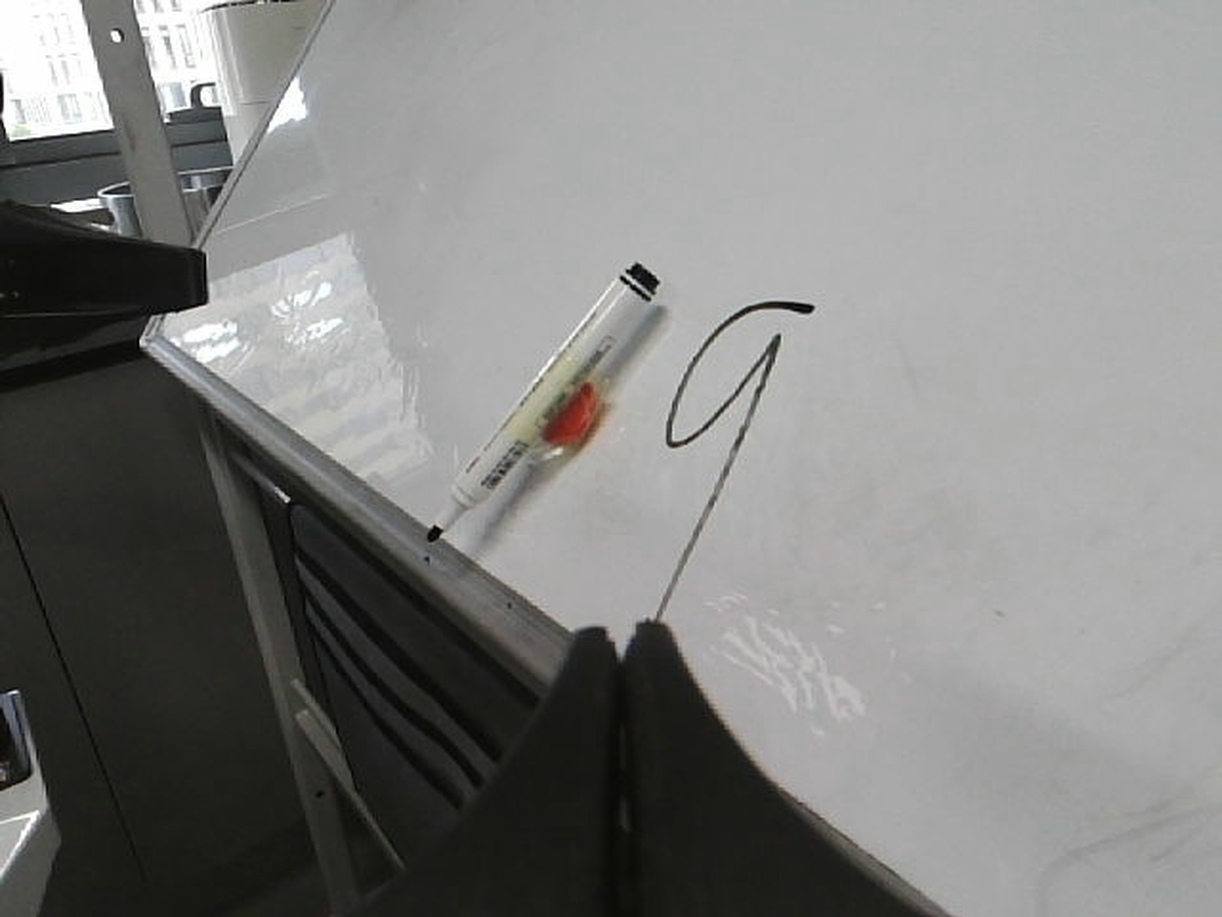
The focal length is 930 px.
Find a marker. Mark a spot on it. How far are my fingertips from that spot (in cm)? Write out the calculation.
Where the fingertips would meet: at (623, 692), depth ≈ 11.7 cm
Marker: at (558, 405), depth ≈ 36.4 cm
Ahead = object depth - fingertip depth = 36.4 - 11.7 = 24.7 cm
Right of the fingertips ≈ -2.4 cm
Down from the fingertips ≈ -4.5 cm
Distance = √(ahead² + right² + down²) = √(24.7² + (-2.4)² + (-4.5)²) = 25.2 cm
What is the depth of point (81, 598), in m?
1.06
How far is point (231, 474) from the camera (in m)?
0.86
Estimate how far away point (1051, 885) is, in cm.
20.9
